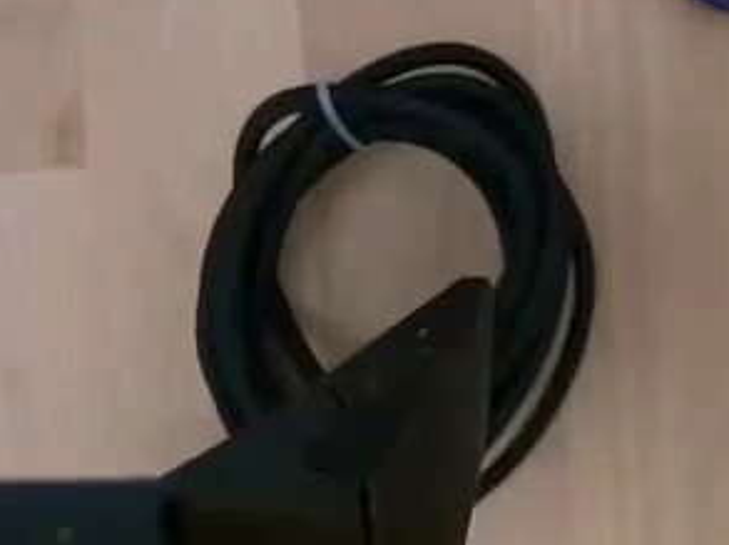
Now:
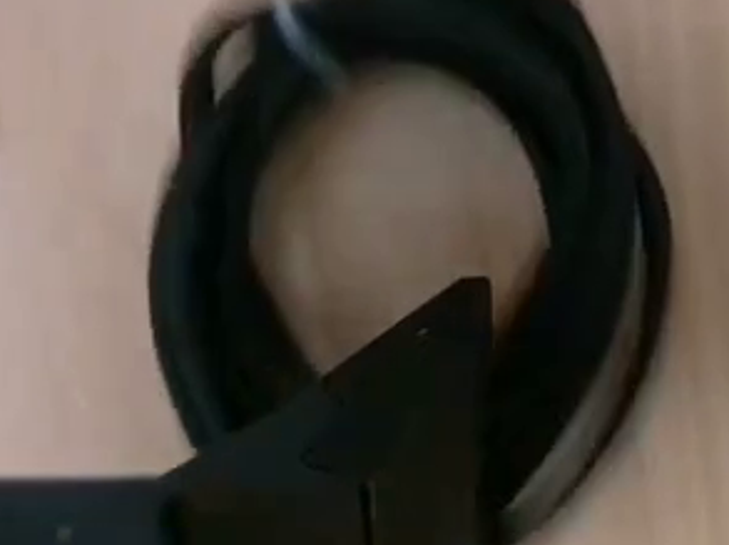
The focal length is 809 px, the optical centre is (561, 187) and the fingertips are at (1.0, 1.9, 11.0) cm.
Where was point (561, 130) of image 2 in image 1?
[517, 200]
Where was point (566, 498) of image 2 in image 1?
[504, 477]
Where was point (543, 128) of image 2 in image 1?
[505, 197]
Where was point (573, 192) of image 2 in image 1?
[523, 245]
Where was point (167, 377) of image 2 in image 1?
[211, 369]
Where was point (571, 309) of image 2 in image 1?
[515, 329]
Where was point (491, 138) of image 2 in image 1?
[465, 201]
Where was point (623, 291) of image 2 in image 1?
[559, 317]
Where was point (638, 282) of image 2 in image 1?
[568, 311]
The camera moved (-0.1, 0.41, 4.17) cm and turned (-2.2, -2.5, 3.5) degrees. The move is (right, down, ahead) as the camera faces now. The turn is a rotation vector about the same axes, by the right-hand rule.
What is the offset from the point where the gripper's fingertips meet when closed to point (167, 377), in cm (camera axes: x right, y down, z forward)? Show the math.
Match in image 1: (211, 369)
Lens distortion: small
Corrected for the turn = (211, 369) rotated by (2.2, 2.5, -3.5) degrees = (265, 353)
Parallax in x = 265 - 167 = 98 px
Pixels from centre = 265 - 561 = -296 px
Depth = (focal length * move right - pixels from centre * move ahead) / parallax = (809 * (-0.1) - (-296) * 4.17) / 98 = (-80.9 - (-1234.32)) / 98 = 1153.42 / 98 = 11.8 cm
Right of the camera = (x - centre x) * depth / focal length = (167 - 561) * 11.8 / 809 = -5.7 cm
Down from the camera = (y - centre y) * depth / focal length = (377 - 187) * 11.8 / 809 = 2.8 cm
Offset = (right, down, depth) - fingertips = (-5.7, 2.8, 11.8) - (1.0, 1.9, 11.0) = (-6.7, 0.9, 0.8) cm
Is that point where the fingertips would close? no
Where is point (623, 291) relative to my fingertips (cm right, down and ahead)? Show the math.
Match in image 1: (559, 317)
Lens distortion: small
Corrected for the turn = (559, 317) rotated by (2.2, 2.5, -3.5) degrees = (601, 284)
Parallax in x = 601 - 623 = -22 px
Pixels from centre = 601 - 561 = 40 px
Depth = (focal length * move right - pixels from centre * move ahead) / parallax = (809 * (-0.1) - 40 * 4.17) / (-22) = (-80.9 - 166.8) / (-22) = -247.7 / (-22) = 11.3 cm
Right of the camera = (x - centre x) * depth / focal length = (623 - 561) * 11.3 / 809 = 0.9 cm
Down from the camera = (y - centre y) * depth / focal length = (291 - 187) * 11.3 / 809 = 1.5 cm
Offset = (right, down, depth) - fingertips = (0.9, 1.5, 11.3) - (1.0, 1.9, 11.0) = (-0.1, -0.4, 0.3) cm
Is that point where the fingertips would close? yes
